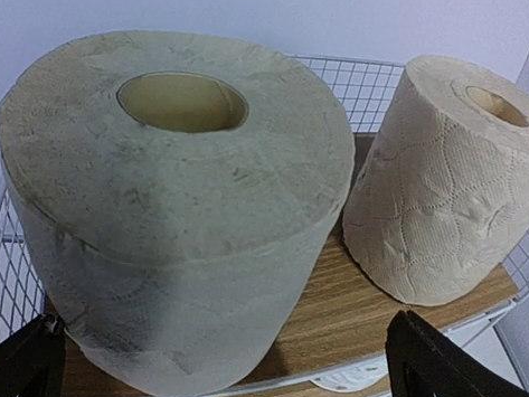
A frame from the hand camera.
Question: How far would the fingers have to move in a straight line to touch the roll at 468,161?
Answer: 115 millimetres

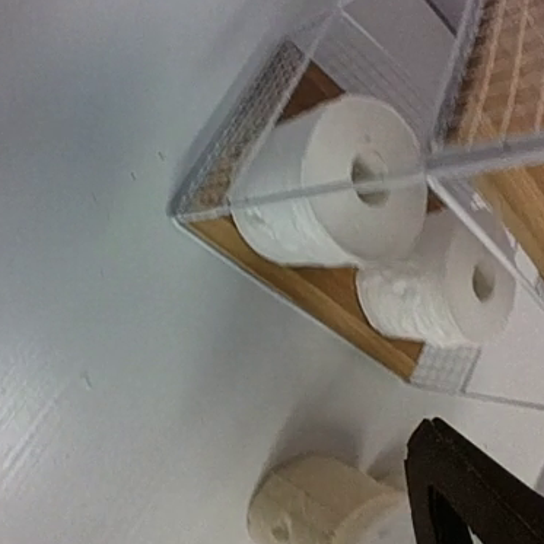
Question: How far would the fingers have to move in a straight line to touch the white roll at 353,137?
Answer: 254 millimetres

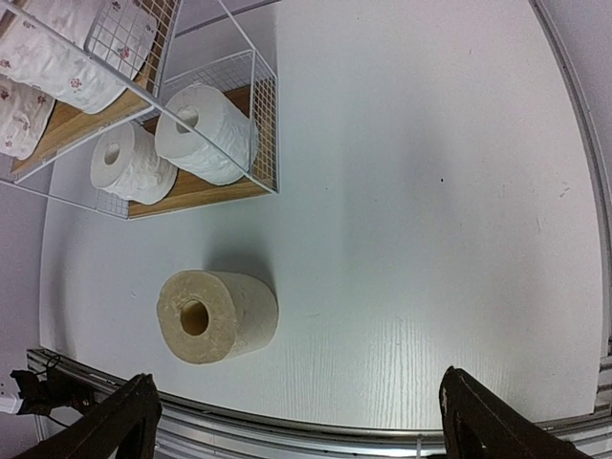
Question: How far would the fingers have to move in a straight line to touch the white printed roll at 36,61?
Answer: 260 millimetres

